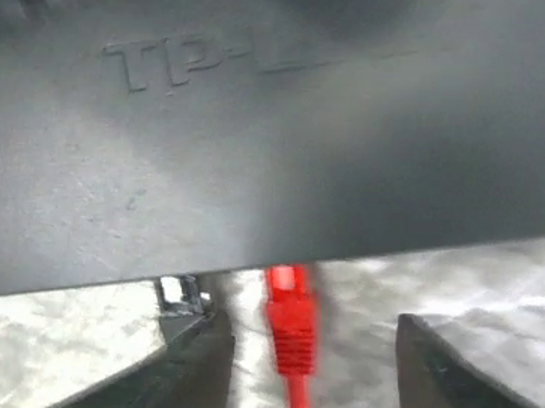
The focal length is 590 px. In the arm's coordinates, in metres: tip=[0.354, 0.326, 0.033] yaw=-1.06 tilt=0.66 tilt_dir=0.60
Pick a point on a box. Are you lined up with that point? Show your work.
Box: at (292, 78)
Spot straight below the gripper: (313, 323)
Offset right in the picture ≈ -0.003 m
Offset up in the picture ≈ 0.060 m
Picture right, in the arm's axes = (cos(yaw), sin(yaw)) = (cos(-1.06), sin(-1.06)) = (0.489, -0.872)
Picture up, in the arm's axes = (-sin(yaw), cos(yaw)) = (0.872, 0.489)
Move = offset right × picture right + offset up × picture up = -0.003 × (0.489, -0.872) + 0.060 × (0.872, 0.489) = (0.051, 0.032) m
Target = tip + move = (0.354, 0.326) + (0.051, 0.032) = (0.405, 0.358) m
Distance to move = √(0.051² + 0.032²) = 0.060 m
Lined up (within 0.02 m)? 0.060 ≥ 0.02, so no
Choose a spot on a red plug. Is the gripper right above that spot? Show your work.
Red plug: at (292, 324)
Spot straight below the gripper: (313, 323)
Offset right in the picture ≈ -0.006 m
Offset up in the picture ≈ 0.000 m
Picture right, in the arm's axes = (cos(yaw), sin(yaw)) = (cos(-1.06), sin(-1.06)) = (0.489, -0.872)
Picture up, in the arm's axes = (-sin(yaw), cos(yaw)) = (0.872, 0.489)
Move = offset right × picture right + offset up × picture up = -0.006 × (0.489, -0.872) + 0.000 × (0.872, 0.489) = (-0.003, 0.005) m
Target = tip + move = (0.354, 0.326) + (-0.003, 0.005) = (0.351, 0.331) m
Distance to move = √((-0.003)² + 0.005²) = 0.006 m
Lined up (within 0.02 m)? 0.006 < 0.02, so yes
